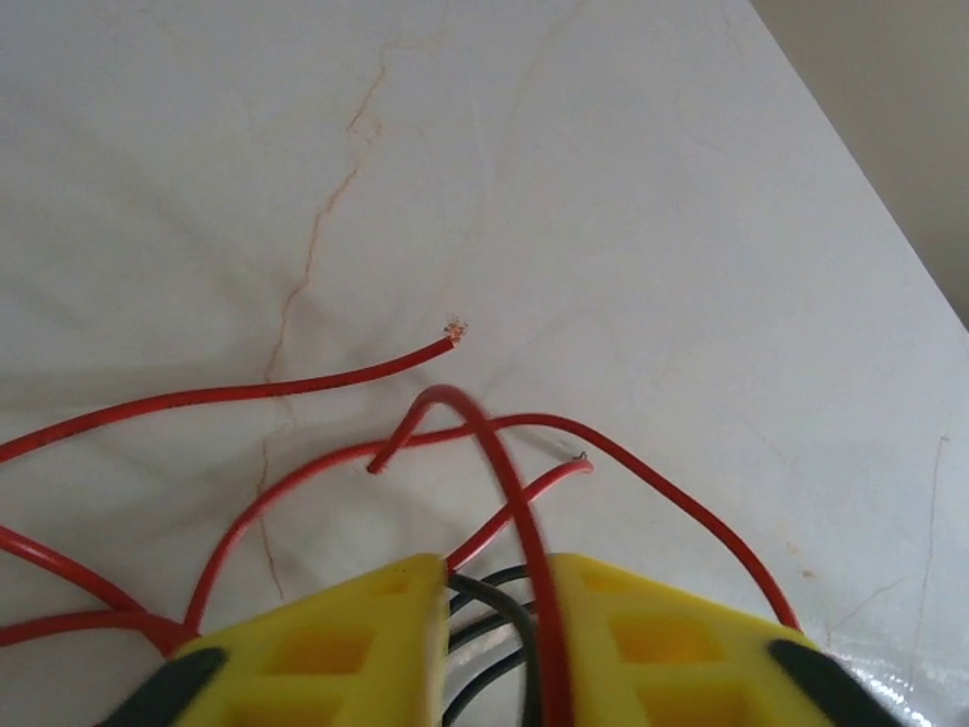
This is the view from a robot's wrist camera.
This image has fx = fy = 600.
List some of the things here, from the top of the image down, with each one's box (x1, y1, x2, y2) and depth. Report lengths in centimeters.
1. black wire: [450, 565, 528, 616]; 15.6 cm
2. black wire: [448, 601, 534, 654]; 15.2 cm

